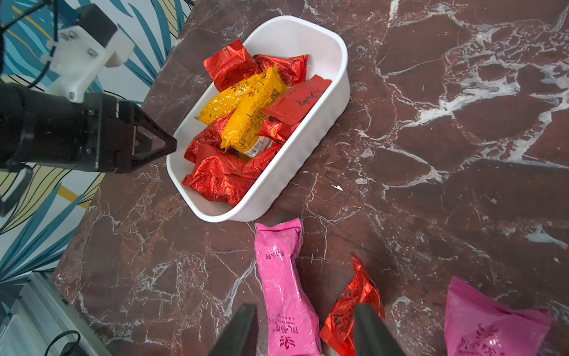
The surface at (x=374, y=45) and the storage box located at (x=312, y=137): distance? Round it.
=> 15 cm
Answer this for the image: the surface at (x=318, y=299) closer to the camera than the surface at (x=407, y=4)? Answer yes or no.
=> yes
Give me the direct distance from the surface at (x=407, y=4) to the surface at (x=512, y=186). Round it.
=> 25 cm
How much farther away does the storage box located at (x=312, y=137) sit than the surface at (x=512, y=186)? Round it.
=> 8 cm
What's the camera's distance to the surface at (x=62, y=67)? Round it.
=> 26 cm
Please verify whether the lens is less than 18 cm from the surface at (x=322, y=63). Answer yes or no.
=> no
